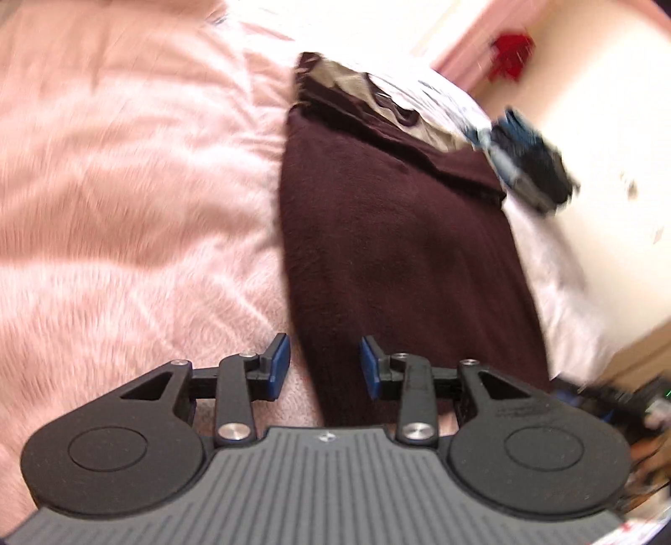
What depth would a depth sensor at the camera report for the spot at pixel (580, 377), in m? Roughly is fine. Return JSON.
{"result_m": 0.37}
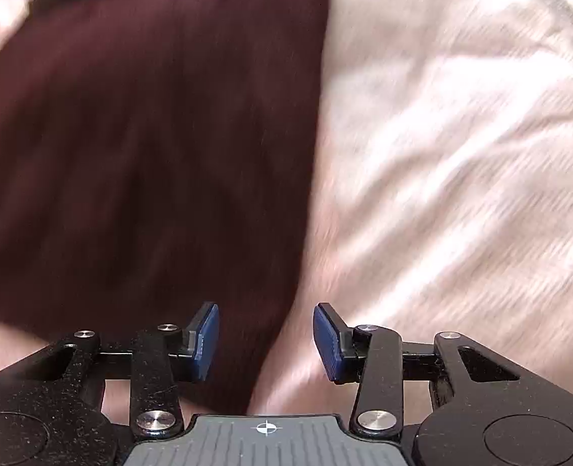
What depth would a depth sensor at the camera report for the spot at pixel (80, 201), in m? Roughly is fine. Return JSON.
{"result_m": 0.21}
